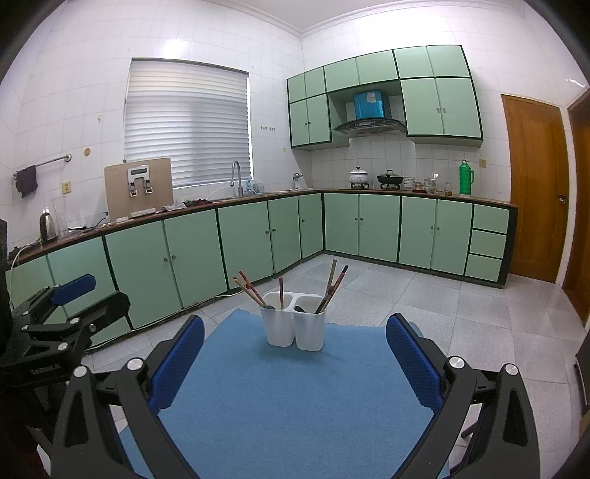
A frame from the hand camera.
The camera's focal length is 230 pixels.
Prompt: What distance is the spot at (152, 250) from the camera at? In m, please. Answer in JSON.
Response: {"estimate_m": 1.30}

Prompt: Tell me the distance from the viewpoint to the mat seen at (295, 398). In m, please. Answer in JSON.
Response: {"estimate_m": 0.38}

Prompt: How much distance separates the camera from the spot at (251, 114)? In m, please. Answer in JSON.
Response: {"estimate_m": 2.30}

